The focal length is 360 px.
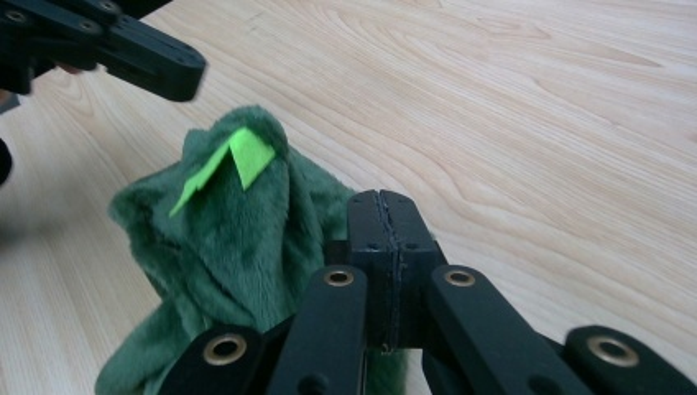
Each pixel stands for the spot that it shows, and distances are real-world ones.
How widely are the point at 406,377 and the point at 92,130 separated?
0.327 metres

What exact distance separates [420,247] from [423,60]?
0.237 meters

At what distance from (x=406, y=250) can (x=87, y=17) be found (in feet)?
0.585

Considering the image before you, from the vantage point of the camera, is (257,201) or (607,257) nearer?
(257,201)

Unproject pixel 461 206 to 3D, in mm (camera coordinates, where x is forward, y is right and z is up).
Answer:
(197, 62, -5)

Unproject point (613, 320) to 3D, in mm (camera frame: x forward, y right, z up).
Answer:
(150, 113, -52)

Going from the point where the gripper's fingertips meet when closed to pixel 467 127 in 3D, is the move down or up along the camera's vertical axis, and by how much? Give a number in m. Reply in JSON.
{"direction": "up", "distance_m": 0.051}

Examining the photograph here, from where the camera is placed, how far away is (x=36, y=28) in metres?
0.139

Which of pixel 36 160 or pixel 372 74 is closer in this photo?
pixel 372 74

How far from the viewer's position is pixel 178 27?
40.1cm

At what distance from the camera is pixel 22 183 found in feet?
0.941

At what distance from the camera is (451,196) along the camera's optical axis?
0.202 metres

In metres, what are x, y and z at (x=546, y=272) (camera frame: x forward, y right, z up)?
(0.167, 0.093, -0.035)

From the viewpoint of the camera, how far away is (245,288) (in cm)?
10.4

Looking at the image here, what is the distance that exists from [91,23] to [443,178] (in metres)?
0.186

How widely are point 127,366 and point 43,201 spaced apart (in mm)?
213

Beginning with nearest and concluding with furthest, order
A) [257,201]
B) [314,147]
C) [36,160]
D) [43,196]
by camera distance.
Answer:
1. [257,201]
2. [314,147]
3. [43,196]
4. [36,160]

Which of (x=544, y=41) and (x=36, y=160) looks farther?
(x=36, y=160)

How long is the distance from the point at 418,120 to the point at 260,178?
141 millimetres

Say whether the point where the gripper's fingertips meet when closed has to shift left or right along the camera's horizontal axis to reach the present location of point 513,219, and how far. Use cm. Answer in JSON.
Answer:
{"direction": "right", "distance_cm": 7.8}

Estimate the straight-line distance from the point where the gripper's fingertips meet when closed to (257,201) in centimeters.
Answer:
4.7

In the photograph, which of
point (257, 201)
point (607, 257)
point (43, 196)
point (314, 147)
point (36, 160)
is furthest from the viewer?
point (36, 160)

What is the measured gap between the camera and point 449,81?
258 millimetres

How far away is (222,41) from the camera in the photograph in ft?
1.181

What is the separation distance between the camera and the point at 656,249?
0.536 feet

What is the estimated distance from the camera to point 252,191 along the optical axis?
0.437 ft

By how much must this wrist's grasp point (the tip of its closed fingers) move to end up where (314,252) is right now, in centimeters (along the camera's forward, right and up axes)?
(1.5, -2.1, -1.3)
